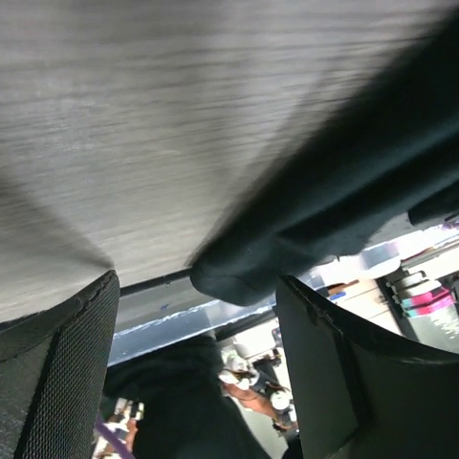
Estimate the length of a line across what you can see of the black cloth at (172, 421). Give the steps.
Actual span ≈ 24.3 cm
Edge pixels: (135, 439), (224, 397)
Apparent span = √((224 - 135)² + (439 - 397)²) = 98 px
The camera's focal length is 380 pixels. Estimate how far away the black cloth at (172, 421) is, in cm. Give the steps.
Depth = focal length × actual span / apparent span = 380 × 24.3 / 98 = 94.2 cm
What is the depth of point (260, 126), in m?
0.088
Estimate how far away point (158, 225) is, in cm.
12.4
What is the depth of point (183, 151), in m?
0.085
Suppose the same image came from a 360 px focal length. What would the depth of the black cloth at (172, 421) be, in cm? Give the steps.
Depth = focal length × actual span / apparent span = 360 × 24.3 / 98 = 89.3 cm
